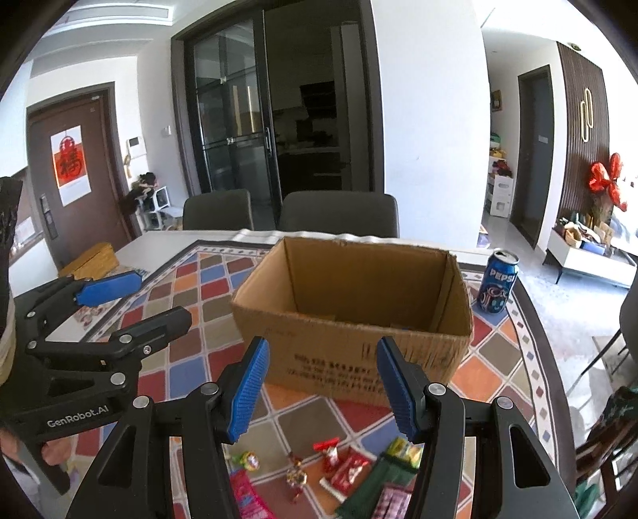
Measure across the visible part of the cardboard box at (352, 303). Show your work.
Real span ~ 19.6 cm
Opposite edges: (346, 399), (357, 242)
Span in pixels = sqrt((357 - 346)**2 + (399 - 242)**2) = 157 px
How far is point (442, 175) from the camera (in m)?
1.141
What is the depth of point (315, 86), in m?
1.360
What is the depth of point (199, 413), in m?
0.062
